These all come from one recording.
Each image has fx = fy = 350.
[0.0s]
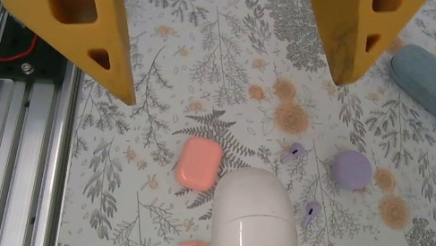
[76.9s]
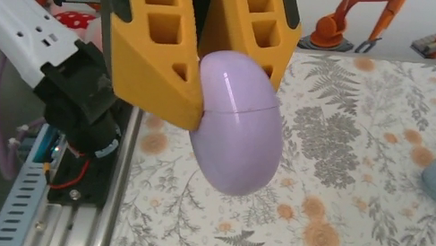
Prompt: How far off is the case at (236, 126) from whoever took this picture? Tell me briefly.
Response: About 104 millimetres from the camera.

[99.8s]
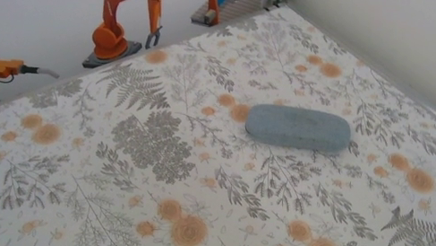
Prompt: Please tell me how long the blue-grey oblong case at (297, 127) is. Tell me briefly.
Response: Maybe 158 millimetres.

